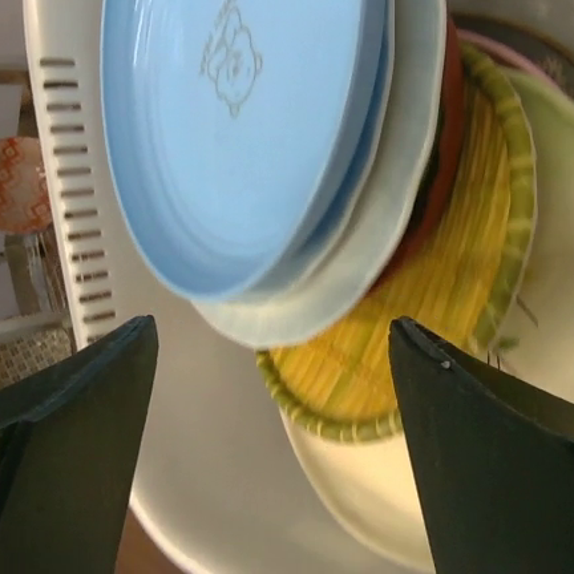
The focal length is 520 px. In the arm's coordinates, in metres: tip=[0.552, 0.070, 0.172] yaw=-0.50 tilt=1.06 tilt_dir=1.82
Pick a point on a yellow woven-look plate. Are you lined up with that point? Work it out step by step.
Yellow woven-look plate: pixel (464, 308)
Where the gripper would land if lowered straight down: (354, 305)
Offset right in the image ≈ 0.019 m
Offset up in the image ≈ -0.003 m
Image right, in the arm's axes = (cos(yaw), sin(yaw)) = (cos(-0.50), sin(-0.50)) = (0.878, -0.479)
Image up, in the arm's axes = (-sin(yaw), cos(yaw)) = (0.479, 0.878)
Move = offset right × image right + offset up × image up = 0.019 × (0.878, -0.479) + (-0.003) × (0.479, 0.878) = (0.015, -0.012) m
Goal = tip + move = (0.552, 0.070) + (0.015, -0.012) = (0.567, 0.058) m
Length of the move = √(0.015² + (-0.012)²) = 0.019 m
Lined up (within 0.02 m)? 0.019 < 0.02, so yes
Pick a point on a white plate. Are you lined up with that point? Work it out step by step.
White plate: pixel (404, 189)
Where the gripper would land if lowered straight down: (354, 305)
Offset right in the image ≈ 0.018 m
Offset up in the image ≈ 0.038 m
Image right, in the arm's axes = (cos(yaw), sin(yaw)) = (cos(-0.50), sin(-0.50)) = (0.878, -0.479)
Image up, in the arm's axes = (-sin(yaw), cos(yaw)) = (0.479, 0.878)
Move = offset right × image right + offset up × image up = 0.018 × (0.878, -0.479) + 0.038 × (0.479, 0.878) = (0.034, 0.025) m
Goal = tip + move = (0.552, 0.070) + (0.034, 0.025) = (0.586, 0.095) m
Length of the move = √(0.034² + 0.025²) = 0.042 m
Lined up (within 0.02 m)? 0.042 ≥ 0.02, so no
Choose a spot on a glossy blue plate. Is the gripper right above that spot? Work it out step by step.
Glossy blue plate: pixel (238, 109)
Where the gripper would land if lowered straight down: (354, 305)
Offset right in the image ≈ -0.071 m
Offset up in the image ≈ 0.067 m
Image right, in the arm's axes = (cos(yaw), sin(yaw)) = (cos(-0.50), sin(-0.50)) = (0.878, -0.479)
Image up, in the arm's axes = (-sin(yaw), cos(yaw)) = (0.479, 0.878)
Move = offset right × image right + offset up × image up = -0.071 × (0.878, -0.479) + 0.067 × (0.479, 0.878) = (-0.030, 0.093) m
Goal = tip + move = (0.552, 0.070) + (-0.030, 0.093) = (0.522, 0.163) m
Length of the move = √((-0.030)² + 0.093²) = 0.098 m
Lined up (within 0.02 m)? 0.098 ≥ 0.02, so no
